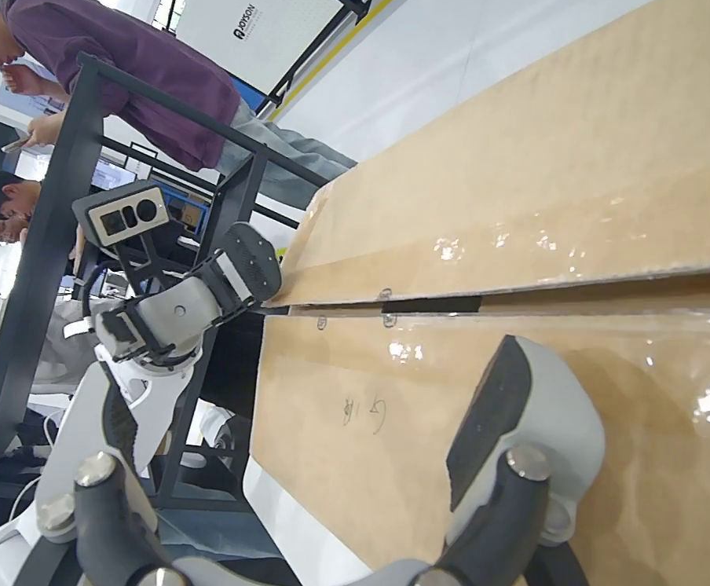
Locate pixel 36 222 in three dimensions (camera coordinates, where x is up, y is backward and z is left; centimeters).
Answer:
(11.5, -57.1, 52.6)

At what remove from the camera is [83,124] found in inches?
24.93

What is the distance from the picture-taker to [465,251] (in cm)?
15.7

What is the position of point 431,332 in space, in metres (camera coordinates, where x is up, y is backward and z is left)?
(-0.020, -0.168, -0.032)

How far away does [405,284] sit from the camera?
180 millimetres

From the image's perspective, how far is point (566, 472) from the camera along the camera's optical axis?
78 mm

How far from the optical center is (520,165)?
0.163 m

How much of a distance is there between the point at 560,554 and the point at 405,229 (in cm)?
16.3

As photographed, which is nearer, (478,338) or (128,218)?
(478,338)

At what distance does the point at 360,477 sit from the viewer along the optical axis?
0.184 metres

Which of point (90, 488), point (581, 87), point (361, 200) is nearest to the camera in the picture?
point (90, 488)

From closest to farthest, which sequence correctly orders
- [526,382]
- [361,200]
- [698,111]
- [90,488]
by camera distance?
[90,488]
[526,382]
[698,111]
[361,200]

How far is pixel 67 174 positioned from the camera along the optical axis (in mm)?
626

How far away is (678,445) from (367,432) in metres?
0.124

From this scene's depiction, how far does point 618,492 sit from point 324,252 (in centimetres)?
22.5

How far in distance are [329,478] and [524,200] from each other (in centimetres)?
16.9

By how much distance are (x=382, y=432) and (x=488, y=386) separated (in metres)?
0.092

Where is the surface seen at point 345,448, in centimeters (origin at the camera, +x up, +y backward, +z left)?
(-8.7, -20.0, 0.6)

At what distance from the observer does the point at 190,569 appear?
0.054 m

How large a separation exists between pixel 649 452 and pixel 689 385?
0.066ft

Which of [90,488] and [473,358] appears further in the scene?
[473,358]

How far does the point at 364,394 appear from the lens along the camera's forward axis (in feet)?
0.649
